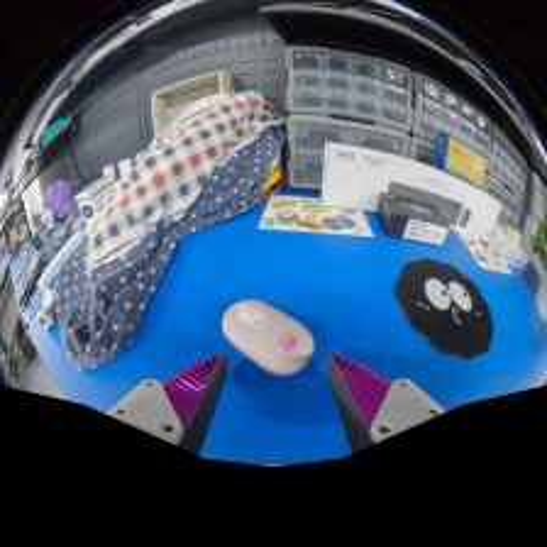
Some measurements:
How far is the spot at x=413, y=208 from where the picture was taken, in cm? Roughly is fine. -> 35
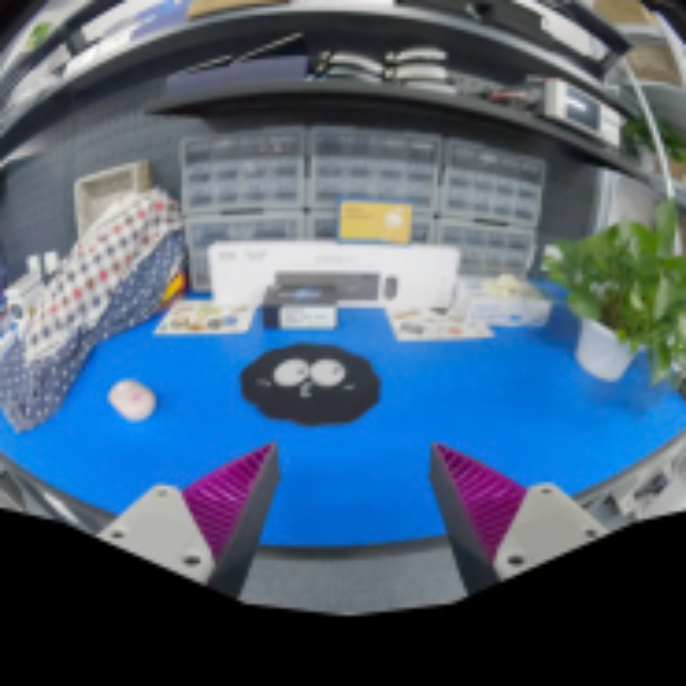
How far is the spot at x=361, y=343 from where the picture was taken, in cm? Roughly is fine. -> 60
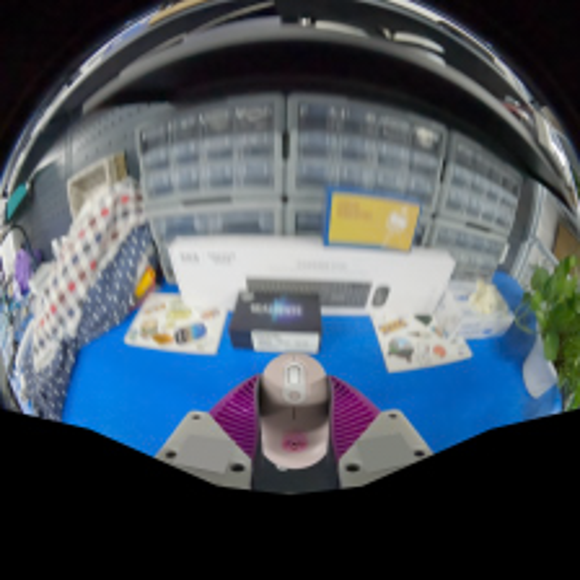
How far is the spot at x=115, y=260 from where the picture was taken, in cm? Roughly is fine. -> 37
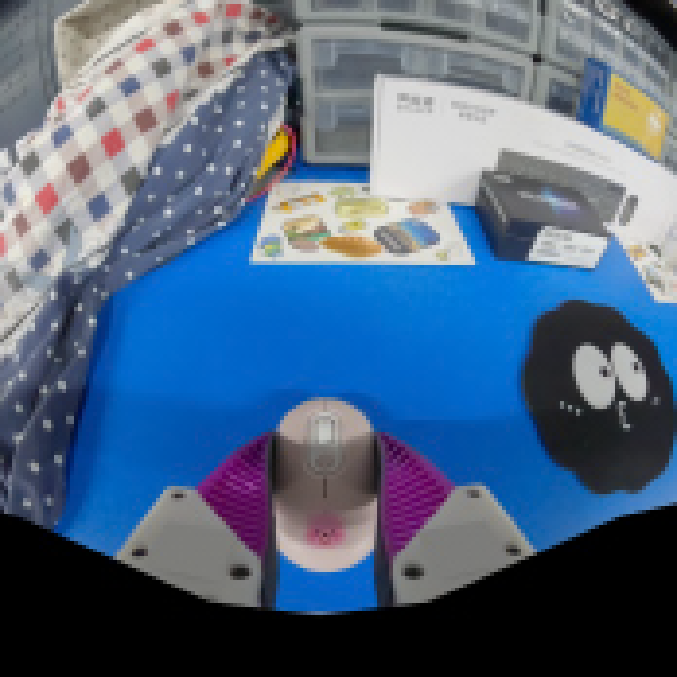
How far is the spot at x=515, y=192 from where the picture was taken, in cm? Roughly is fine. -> 30
